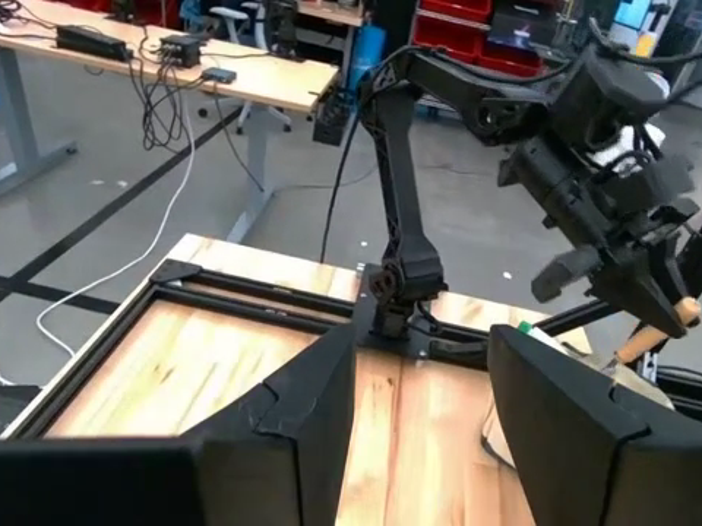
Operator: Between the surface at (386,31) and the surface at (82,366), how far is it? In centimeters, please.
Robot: 394.3 centimeters
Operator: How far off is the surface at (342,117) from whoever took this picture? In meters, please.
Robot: 2.183 meters
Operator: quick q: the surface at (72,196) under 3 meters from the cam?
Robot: Yes
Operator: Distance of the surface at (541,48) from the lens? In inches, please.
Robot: 145.3 inches
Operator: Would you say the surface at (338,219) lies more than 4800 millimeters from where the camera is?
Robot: No
